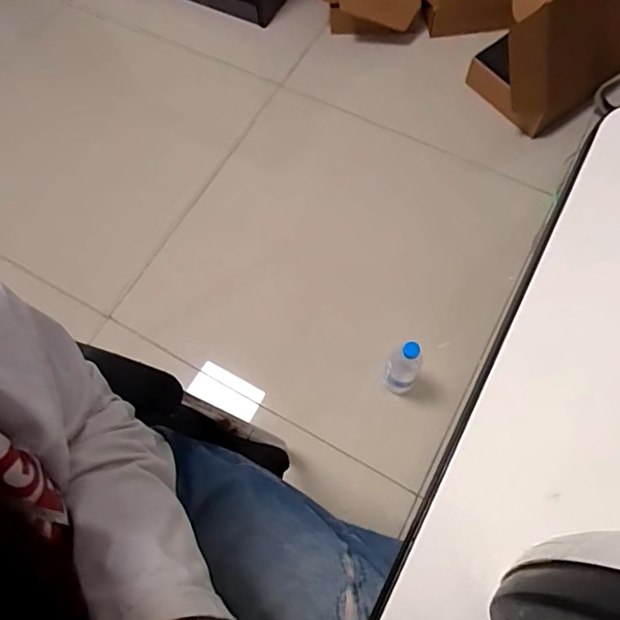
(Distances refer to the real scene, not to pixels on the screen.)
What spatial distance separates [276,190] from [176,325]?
24.43 inches

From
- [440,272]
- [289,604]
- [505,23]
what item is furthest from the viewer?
[440,272]

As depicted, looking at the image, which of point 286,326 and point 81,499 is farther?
point 286,326

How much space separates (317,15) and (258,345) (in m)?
1.058

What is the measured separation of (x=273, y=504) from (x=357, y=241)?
124.5 centimetres

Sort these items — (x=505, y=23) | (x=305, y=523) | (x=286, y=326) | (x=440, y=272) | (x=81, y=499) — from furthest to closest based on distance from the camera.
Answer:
(x=286, y=326), (x=440, y=272), (x=505, y=23), (x=305, y=523), (x=81, y=499)

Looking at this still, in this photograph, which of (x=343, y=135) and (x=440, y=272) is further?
(x=440, y=272)

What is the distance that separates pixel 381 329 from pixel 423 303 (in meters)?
0.179

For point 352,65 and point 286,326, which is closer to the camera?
point 352,65

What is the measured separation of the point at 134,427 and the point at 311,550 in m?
0.191

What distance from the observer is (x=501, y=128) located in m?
1.266

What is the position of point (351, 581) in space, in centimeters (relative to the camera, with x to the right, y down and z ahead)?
(3.5, 22.8, 41.4)

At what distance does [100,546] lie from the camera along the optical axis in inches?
11.81

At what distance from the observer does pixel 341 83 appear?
4.583 ft

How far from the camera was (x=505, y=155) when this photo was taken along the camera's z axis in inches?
51.43

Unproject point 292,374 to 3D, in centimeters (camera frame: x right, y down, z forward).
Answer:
(-6.4, 23.5, 180.6)

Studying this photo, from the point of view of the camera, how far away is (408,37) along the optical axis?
1367 millimetres

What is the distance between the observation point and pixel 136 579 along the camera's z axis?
0.281 meters

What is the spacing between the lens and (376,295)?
1710 millimetres

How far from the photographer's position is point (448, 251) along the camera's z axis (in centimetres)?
155.5

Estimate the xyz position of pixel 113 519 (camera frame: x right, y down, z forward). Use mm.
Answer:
(-123, 131, 309)

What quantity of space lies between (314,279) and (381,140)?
53.2cm

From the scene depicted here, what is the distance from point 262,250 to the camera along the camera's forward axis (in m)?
1.722
